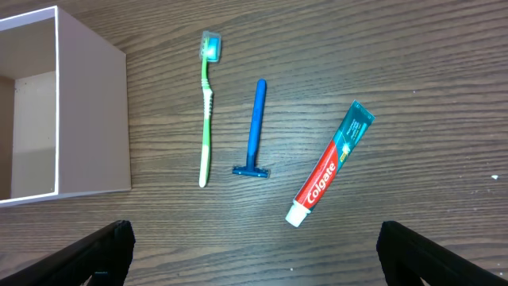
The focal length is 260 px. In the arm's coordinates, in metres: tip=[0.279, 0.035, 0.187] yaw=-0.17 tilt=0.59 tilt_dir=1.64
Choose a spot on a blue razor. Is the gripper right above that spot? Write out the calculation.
Blue razor: at (249, 170)
Going straight down, the gripper lands at: (279, 197)
Error right in the image ≈ -0.033 m
Error up in the image ≈ 0.030 m
Image right, in the arm's axes = (cos(yaw), sin(yaw)) = (cos(-0.17), sin(-0.17)) = (0.986, -0.169)
Image up, in the arm's axes = (-sin(yaw), cos(yaw)) = (0.169, 0.986)
Move = error right × image right + error up × image up = -0.033 × (0.986, -0.169) + 0.030 × (0.169, 0.986) = (-0.027, 0.035) m
Target = tip + move = (0.279, 0.035) + (-0.027, 0.035) = (0.252, 0.070) m
Distance to move = √((-0.027)² + 0.035²) = 0.044 m
Lined up (within 0.02 m)? 0.044 ≥ 0.02, so no
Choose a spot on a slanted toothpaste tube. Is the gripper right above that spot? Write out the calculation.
Slanted toothpaste tube: at (359, 118)
Going straight down, the gripper lands at: (279, 197)
Error right in the image ≈ 0.086 m
Error up in the image ≈ 0.085 m
Image right, in the arm's axes = (cos(yaw), sin(yaw)) = (cos(-0.17), sin(-0.17)) = (0.986, -0.169)
Image up, in the arm's axes = (-sin(yaw), cos(yaw)) = (0.169, 0.986)
Move = error right × image right + error up × image up = 0.086 × (0.986, -0.169) + 0.085 × (0.169, 0.986) = (0.099, 0.069) m
Target = tip + move = (0.279, 0.035) + (0.099, 0.069) = (0.378, 0.104) m
Distance to move = √(0.099² + 0.069²) = 0.121 m
Lined up (within 0.02 m)? 0.121 ≥ 0.02, so no
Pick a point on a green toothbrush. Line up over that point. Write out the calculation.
Green toothbrush: at (210, 40)
Going straight down, the gripper lands at: (279, 197)
Error right in the image ≈ -0.083 m
Error up in the image ≈ 0.191 m
Image right, in the arm's axes = (cos(yaw), sin(yaw)) = (cos(-0.17), sin(-0.17)) = (0.986, -0.169)
Image up, in the arm's axes = (-sin(yaw), cos(yaw)) = (0.169, 0.986)
Move = error right × image right + error up × image up = -0.083 × (0.986, -0.169) + 0.191 × (0.169, 0.986) = (-0.050, 0.202) m
Target = tip + move = (0.279, 0.035) + (-0.050, 0.202) = (0.229, 0.237) m
Distance to move = √((-0.050)² + 0.202²) = 0.208 m
Lined up already (within 0.02 m)? 0.208 ≥ 0.02, so no
